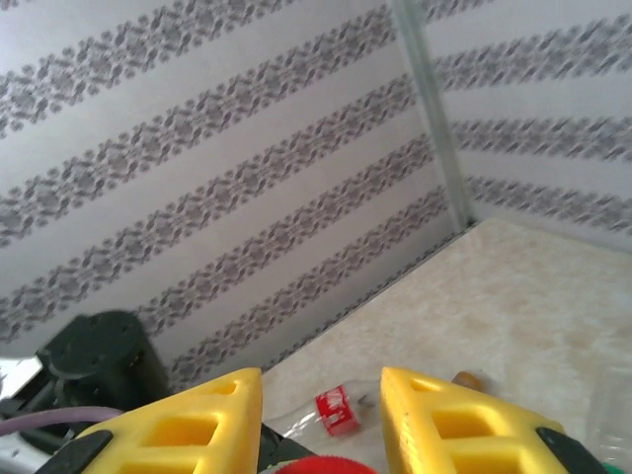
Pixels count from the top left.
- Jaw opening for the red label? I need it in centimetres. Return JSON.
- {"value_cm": 4.4}
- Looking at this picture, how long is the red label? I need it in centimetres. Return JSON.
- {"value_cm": 6.1}
